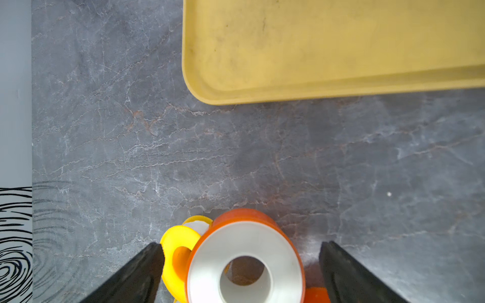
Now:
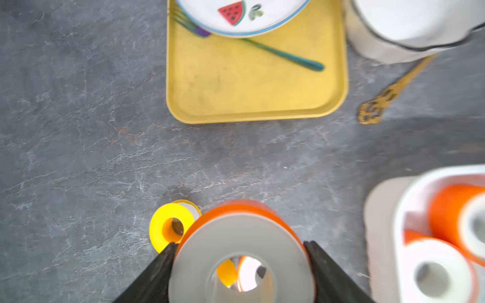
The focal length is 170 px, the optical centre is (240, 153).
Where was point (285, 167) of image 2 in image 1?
[389, 194]
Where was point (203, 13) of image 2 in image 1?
out of view
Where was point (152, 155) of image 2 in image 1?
[168, 149]
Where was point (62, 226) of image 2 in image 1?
[90, 217]
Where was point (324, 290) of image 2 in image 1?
on the gripper
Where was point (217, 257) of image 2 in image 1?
moved
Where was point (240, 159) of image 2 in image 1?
[293, 167]
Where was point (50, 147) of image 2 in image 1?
[78, 132]
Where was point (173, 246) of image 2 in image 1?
on the gripper
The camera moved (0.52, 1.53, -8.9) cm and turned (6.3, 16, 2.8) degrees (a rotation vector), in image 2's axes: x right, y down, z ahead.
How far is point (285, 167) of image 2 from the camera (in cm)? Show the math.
In image 1: (389, 194)
Lens distortion: small
With the camera's turn undone = (389, 194) rotated by (-6.3, -16, -2.8) degrees = (325, 200)
Disparity in x = 325 - 285 = 40 px
Pixels from centre = 325 - 240 = 85 px
Depth = (focal length · move right - pixels from centre · move ahead) / disparity = (170 · 0.52 - 85 · (-8.9)) / 40 = (88.4 - (-756.5)) / 40 = 844.9 / 40 = 21.1 cm
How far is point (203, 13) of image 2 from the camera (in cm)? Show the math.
In image 1: out of view, so can't triangulate
Depth by eye ≈ 22.3 cm
